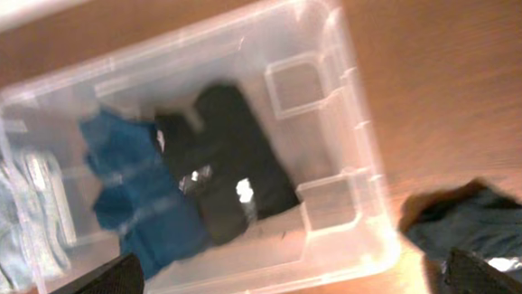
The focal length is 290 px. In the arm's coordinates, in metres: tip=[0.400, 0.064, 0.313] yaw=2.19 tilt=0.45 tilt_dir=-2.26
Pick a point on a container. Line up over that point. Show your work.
Container: pixel (273, 45)
Going straight down, the gripper lands at: (311, 187)
Error right in the picture: about -0.048 m
Error up in the picture: about 0.183 m
Picture right, in the arm's axes = (cos(yaw), sin(yaw)) = (cos(2.19), sin(2.19)) = (-0.580, 0.814)
Picture up, in the arm's axes = (-sin(yaw), cos(yaw)) = (-0.814, -0.580)
Move = error right * picture right + error up * picture up = -0.048 * (-0.580, 0.814) + 0.183 * (-0.814, -0.580) = (-0.121, -0.145) m
New position = tip + move = (0.400, 0.064) + (-0.121, -0.145) = (0.279, -0.081) m
Length of the move = sqrt((-0.121)^2 + (-0.145)^2) = 0.189 m
Lined up before the move (within 0.02 m)? 0.189 >= 0.02, so no
